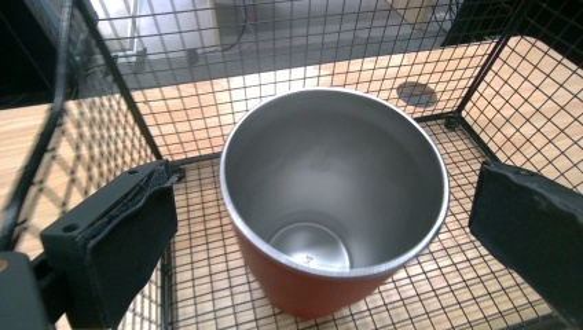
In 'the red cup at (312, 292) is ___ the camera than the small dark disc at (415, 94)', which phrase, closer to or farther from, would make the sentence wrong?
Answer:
farther from
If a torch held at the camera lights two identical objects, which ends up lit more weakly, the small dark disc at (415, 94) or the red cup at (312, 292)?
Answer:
the small dark disc
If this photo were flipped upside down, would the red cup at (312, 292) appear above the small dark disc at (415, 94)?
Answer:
yes
